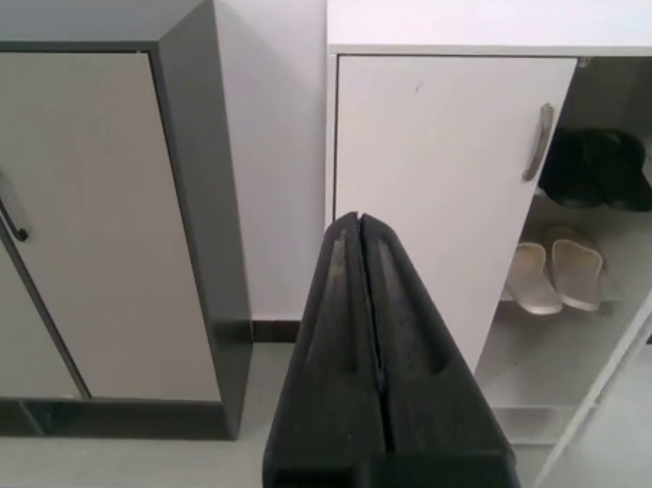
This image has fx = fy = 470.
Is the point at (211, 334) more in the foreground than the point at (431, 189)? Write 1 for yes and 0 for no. 0
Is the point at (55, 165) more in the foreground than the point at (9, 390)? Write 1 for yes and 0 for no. 1
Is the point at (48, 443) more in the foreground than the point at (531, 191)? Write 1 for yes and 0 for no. 0
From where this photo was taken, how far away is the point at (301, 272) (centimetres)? 105.7
